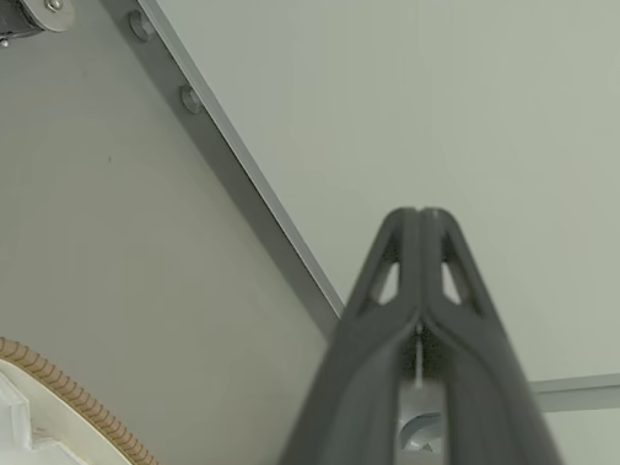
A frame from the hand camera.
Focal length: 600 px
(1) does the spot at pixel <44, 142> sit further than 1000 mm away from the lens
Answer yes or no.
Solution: No
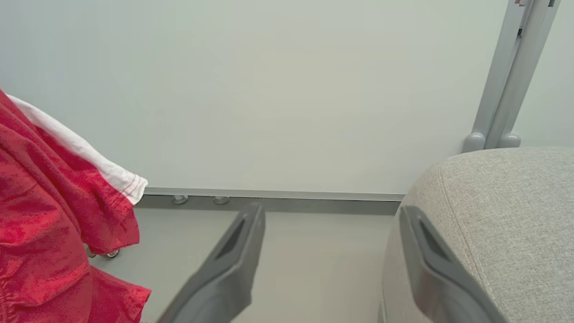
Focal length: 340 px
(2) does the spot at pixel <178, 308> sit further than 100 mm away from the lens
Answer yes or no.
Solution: No
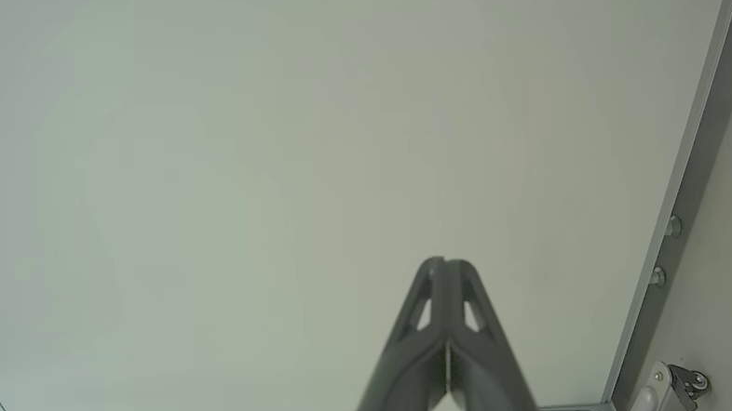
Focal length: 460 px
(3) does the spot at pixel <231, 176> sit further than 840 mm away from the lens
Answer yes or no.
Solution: No
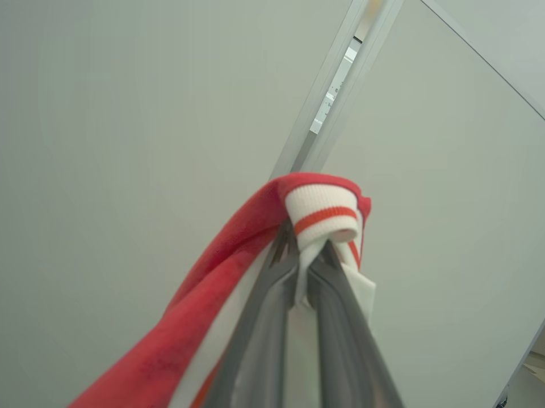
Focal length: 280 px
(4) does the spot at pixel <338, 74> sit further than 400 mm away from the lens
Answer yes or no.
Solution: Yes
